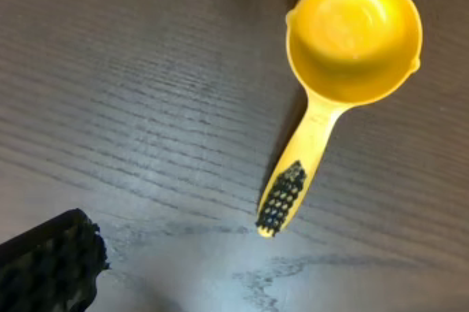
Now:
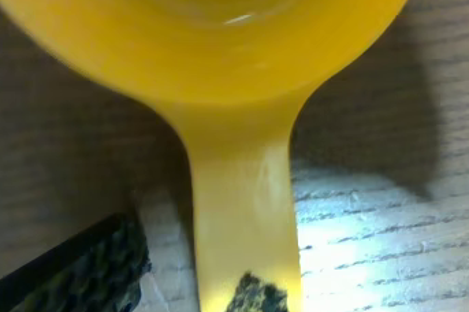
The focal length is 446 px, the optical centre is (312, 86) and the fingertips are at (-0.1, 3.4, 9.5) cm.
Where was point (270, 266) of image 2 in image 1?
[307, 160]
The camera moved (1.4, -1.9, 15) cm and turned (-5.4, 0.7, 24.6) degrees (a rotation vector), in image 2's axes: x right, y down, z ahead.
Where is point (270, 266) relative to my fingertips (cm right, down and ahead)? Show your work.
Same point in image 1: (307, 160)
Lens distortion: small
With the camera's turn undone = (307, 160) rotated by (5.4, -0.7, -24.6) degrees = (324, 115)
Disparity in y = 115 − 266 = -151 px
Pixels from centre = 115 − 86 = 29 px
Depth = (focal length × move down − pixels from centre × move ahead) / disparity = (446 × (-1.9) − 29 × 15) / (-151) = (-847.4 − 435) / (-151) = -1282.4 / (-151) = 8.5 cm
Right of the camera = (x − centre x) × depth / focal length = (270 − 312) × 8.5 / 446 = -0.8 cm
Down from the camera = (y − centre y) × depth / focal length = (266 − 86) × 8.5 / 446 = 3.4 cm
From the fingertips = (right, down, depth) − fingertips = (-0.8, 3.4, 8.5) − (-0.1, 3.4, 9.5) = (-0.7, 0.0, -1.0) cm
If I closed now, would that point be between the fingertips? yes
